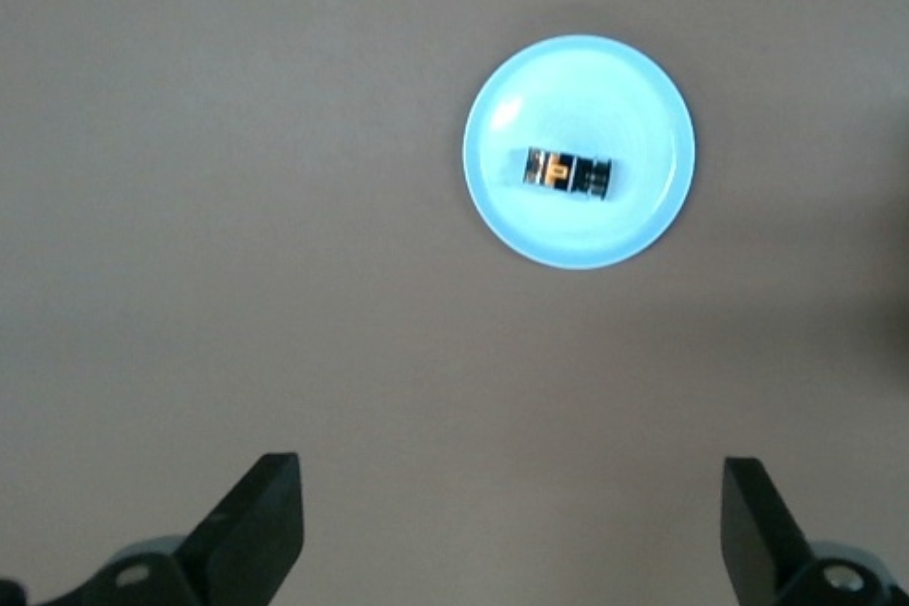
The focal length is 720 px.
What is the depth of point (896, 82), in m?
0.581
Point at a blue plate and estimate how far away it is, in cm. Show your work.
Location: (584, 96)
Opposite edges: (579, 36), (579, 268)
Size in the image = 268 - 36 = 232 px
Real size ≈ 18.8 cm
Distance = focal length * real size / size in the image = 720 * 18.8 / 232 = 58.3 cm
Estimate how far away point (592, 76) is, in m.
0.582
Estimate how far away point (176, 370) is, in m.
0.625
